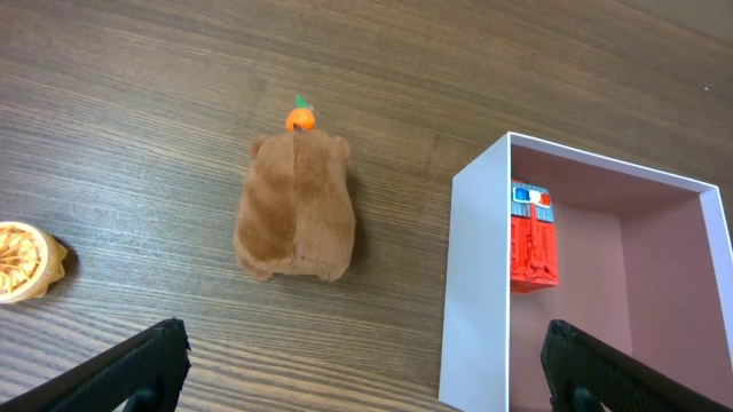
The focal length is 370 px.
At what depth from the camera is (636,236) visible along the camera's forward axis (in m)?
0.35

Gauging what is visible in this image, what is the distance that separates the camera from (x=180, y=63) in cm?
32.3

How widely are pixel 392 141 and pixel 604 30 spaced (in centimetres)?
34.2

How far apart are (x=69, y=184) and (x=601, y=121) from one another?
513mm

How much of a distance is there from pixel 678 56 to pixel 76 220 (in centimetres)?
68.8

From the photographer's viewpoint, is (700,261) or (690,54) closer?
(700,261)

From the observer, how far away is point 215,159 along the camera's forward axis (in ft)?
1.00

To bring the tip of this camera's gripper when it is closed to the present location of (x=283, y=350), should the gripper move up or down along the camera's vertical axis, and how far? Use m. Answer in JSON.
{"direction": "down", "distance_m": 0.072}

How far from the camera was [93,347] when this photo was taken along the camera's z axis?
0.810 feet

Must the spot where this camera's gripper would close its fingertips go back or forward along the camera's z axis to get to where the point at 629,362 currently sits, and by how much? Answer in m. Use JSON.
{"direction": "back", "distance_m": 0.026}

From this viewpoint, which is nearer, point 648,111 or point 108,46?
point 108,46

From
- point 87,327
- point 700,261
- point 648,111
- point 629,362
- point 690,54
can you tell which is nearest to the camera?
point 629,362

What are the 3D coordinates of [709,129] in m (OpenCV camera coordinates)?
(0.422, -0.096, 0.454)

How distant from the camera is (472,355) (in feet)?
0.82

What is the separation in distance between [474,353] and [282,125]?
237 millimetres

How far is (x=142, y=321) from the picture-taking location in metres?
0.26

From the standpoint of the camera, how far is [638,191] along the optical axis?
31.5cm

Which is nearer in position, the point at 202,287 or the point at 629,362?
the point at 629,362

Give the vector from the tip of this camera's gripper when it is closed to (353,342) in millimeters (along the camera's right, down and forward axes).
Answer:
(-10, 70, 190)

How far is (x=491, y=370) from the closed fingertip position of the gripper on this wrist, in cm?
16.6

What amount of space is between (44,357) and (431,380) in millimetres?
267

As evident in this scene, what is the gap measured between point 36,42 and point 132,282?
0.22m

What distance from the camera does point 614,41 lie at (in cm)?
46.3

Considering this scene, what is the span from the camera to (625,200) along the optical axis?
0.34m

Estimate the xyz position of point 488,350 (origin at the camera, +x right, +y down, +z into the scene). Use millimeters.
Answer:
(77, 91, 235)

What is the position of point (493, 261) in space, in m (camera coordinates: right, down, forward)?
(0.084, 0.036, 0.249)

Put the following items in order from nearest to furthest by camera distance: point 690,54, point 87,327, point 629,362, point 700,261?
point 629,362, point 87,327, point 700,261, point 690,54
